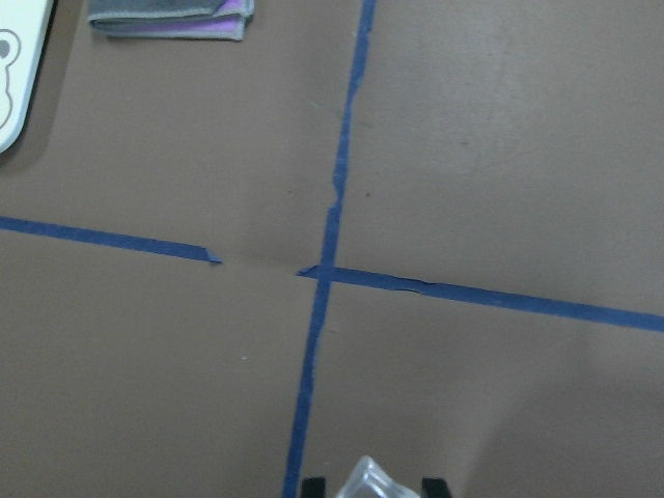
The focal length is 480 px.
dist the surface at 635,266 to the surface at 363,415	19.6 centimeters.
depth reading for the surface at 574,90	32.2 centimeters.
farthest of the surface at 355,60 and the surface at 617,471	The surface at 355,60.
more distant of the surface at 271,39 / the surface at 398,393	The surface at 271,39.
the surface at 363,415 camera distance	30.8 centimeters.
